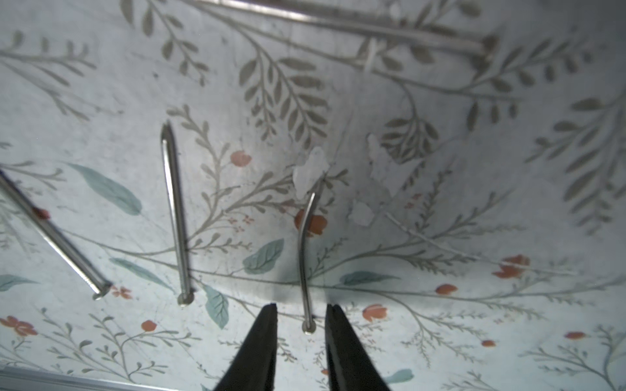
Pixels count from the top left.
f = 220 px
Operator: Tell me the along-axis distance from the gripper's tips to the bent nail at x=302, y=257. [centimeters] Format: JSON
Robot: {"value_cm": 0.7}
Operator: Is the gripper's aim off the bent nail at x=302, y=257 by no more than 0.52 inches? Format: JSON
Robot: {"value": false}
